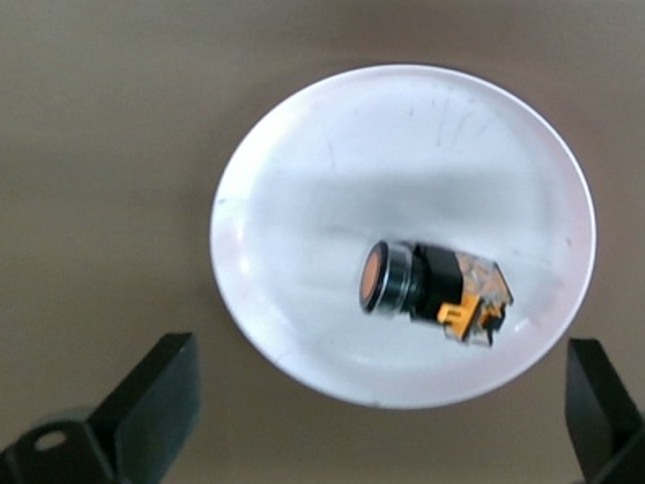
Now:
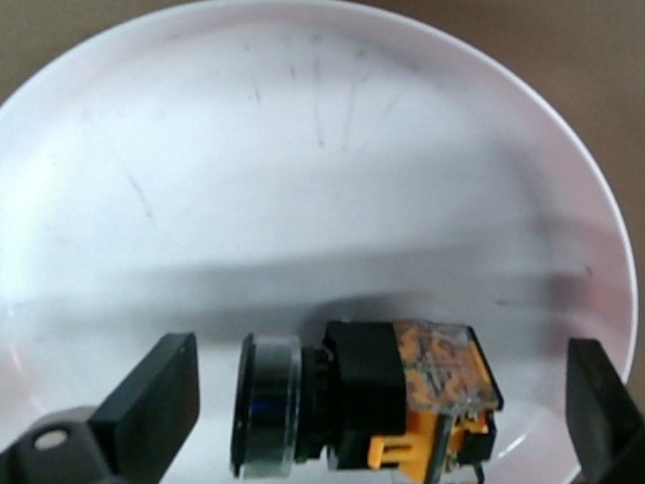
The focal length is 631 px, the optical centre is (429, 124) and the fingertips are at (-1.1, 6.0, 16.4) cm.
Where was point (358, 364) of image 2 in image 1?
[440, 267]
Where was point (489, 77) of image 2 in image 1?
[540, 129]
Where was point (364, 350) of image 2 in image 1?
[442, 261]
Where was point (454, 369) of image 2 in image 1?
[488, 280]
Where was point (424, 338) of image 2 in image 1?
[471, 263]
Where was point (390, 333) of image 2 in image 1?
[454, 256]
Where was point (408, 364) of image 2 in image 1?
[464, 272]
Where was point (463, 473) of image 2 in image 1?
[482, 336]
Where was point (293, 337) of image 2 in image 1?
[405, 247]
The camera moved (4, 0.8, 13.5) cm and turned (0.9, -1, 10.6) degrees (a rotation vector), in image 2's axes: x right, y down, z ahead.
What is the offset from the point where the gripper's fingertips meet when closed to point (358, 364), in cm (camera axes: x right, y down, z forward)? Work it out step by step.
Same point in image 1: (440, 267)
Lens distortion: small
With the camera's turn undone = (440, 267) rotated by (-0.9, 1, -10.6) degrees = (478, 272)
Shift in x = 478 - 358 = 120 px
Pixels from centre = 478 - 429 = 49 px
Depth = (focal length * move right - pixels from centre * move ahead) / shift = (631 * 4 - 49 * 13.5) / 120 = (2524 - 661.5) / 120 = 1862.5 / 120 = 15.5 cm
Right of the camera = (x - centre x) * depth / focal length = (358 - 429) * 15.5 / 631 = -1.7 cm
Down from the camera = (y - centre y) * depth / focal length = (364 - 124) * 15.5 / 631 = 5.9 cm
From the fingertips = (right, down, depth) - fingertips = (-1.7, 5.9, 15.5) - (-1.1, 6.0, 16.4) = (-0.6, -0.1, -0.9) cm
Between the fingers? yes
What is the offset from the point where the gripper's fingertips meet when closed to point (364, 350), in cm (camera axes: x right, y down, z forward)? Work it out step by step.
Same point in image 1: (442, 261)
Lens distortion: small
With the camera's turn undone = (442, 261) rotated by (-0.9, 1, -10.6) degrees = (479, 266)
Shift in x = 479 - 364 = 115 px
Pixels from centre = 479 - 429 = 50 px
Depth = (focal length * move right - pixels from centre * move ahead) / shift = (631 * 4 - 50 * 13.5) / 115 = (2524 - 675) / 115 = 1849 / 115 = 16.1 cm
Right of the camera = (x - centre x) * depth / focal length = (364 - 429) * 16.1 / 631 = -1.7 cm
Down from the camera = (y - centre y) * depth / focal length = (350 - 124) * 16.1 / 631 = 5.8 cm
From the fingertips = (right, down, depth) - fingertips = (-1.7, 5.8, 16.1) - (-1.1, 6.0, 16.4) = (-0.6, -0.2, -0.3) cm
Between the fingers? yes
